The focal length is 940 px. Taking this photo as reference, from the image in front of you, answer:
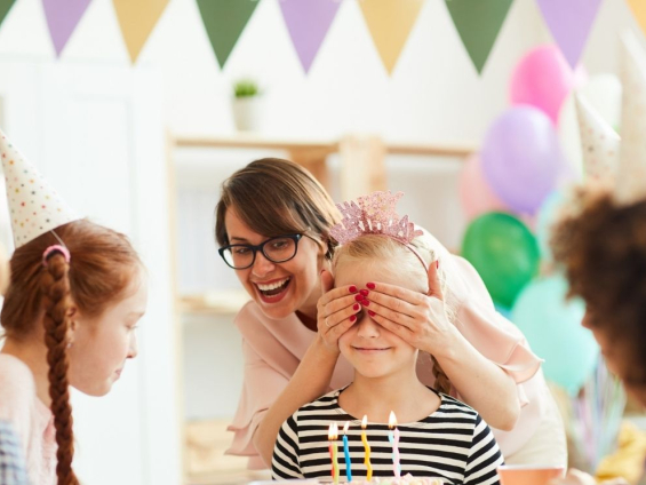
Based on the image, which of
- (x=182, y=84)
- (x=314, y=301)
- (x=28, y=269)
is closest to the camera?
(x=28, y=269)

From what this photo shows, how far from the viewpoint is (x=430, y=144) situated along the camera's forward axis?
15.0 feet

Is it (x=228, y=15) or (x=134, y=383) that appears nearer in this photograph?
(x=228, y=15)

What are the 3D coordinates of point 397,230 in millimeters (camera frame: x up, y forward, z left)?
(20, 1560, -123)

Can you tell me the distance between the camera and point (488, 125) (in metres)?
5.11

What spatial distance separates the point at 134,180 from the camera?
3.87 metres

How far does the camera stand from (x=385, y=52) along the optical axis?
2.16m

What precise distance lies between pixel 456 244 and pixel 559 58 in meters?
1.36

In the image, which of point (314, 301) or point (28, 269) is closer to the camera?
point (28, 269)

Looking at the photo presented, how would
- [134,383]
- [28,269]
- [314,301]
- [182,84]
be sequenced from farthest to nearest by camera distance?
1. [182,84]
2. [134,383]
3. [314,301]
4. [28,269]

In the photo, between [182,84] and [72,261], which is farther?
[182,84]

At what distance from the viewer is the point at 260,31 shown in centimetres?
473

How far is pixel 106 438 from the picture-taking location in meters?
3.70

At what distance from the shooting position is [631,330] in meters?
0.86

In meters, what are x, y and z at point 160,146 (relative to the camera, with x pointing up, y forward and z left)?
(0.40, 3.91, 0.67)

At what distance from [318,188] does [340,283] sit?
1.14ft

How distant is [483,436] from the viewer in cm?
146

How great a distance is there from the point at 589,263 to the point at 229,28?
54.5 inches

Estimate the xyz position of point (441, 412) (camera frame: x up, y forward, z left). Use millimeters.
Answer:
(-266, 1476, -187)

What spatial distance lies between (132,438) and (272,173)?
2.25 meters

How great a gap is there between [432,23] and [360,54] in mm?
477

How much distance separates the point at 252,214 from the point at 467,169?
2660mm

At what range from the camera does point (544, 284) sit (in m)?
3.48
